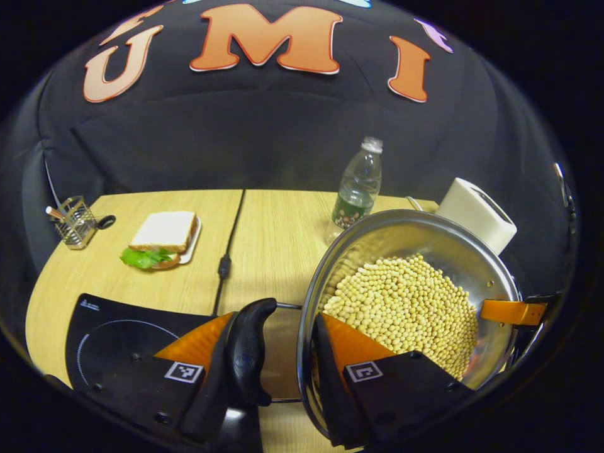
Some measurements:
How far from point (349, 311) is point (252, 262)?
A. 22.4 centimetres B. 12.0 centimetres
Answer:
A
Any idea how far point (311, 327) is from point (382, 340)?
A. 23.3 centimetres B. 46.8 centimetres C. 11.6 centimetres D. 94.0 centimetres
Answer:
C
How far back from the lens is point (219, 338)?
A. 14.1 centimetres B. 9.7 centimetres C. 20.4 centimetres
Answer:
B
